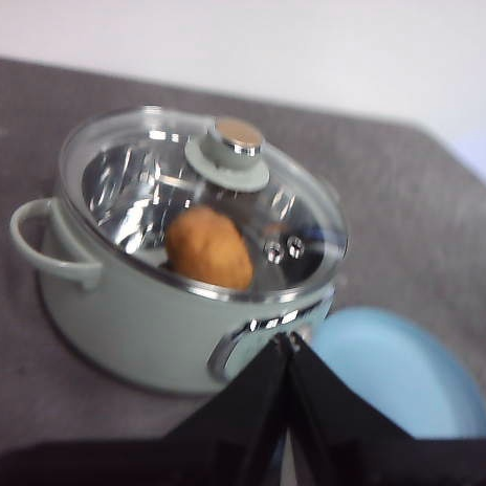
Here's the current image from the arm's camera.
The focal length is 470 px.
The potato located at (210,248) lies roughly 26.7 cm from the fingertips.
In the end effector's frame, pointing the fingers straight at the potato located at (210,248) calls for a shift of 6.3 cm to the left and 6.3 cm down.
